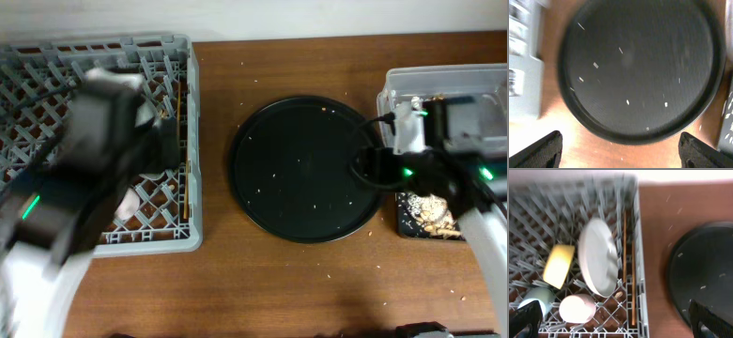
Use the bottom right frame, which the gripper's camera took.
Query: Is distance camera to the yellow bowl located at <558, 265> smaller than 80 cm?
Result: yes
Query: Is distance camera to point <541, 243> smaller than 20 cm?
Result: no
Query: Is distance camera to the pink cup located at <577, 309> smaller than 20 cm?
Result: no
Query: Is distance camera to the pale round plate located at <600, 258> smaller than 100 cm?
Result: yes
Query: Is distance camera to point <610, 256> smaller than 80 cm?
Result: yes
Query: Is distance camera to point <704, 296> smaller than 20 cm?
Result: no
